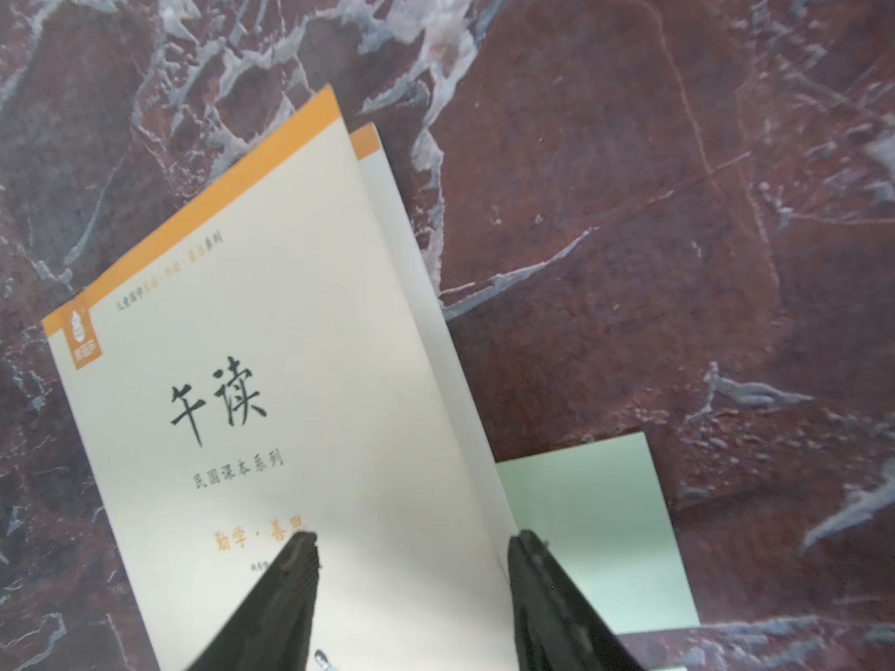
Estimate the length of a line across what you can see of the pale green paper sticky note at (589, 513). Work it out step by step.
True span ≈ 5.3 cm
Edges: (570, 448), (624, 633)
Apparent span = √((624 - 570)² + (633 - 448)²) = 193 px
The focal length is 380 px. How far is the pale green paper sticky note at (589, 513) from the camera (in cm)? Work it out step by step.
Distance from the camera = focal length · true span / apparent span = 380 · 5.3 / 193 = 10.4 cm
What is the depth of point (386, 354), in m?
0.122
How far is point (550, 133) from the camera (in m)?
0.106
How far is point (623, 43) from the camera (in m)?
0.100
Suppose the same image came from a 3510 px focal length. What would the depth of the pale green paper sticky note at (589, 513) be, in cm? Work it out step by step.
Distance from the camera = focal length · true span / apparent span = 3510 · 5.3 / 193 = 96.4 cm
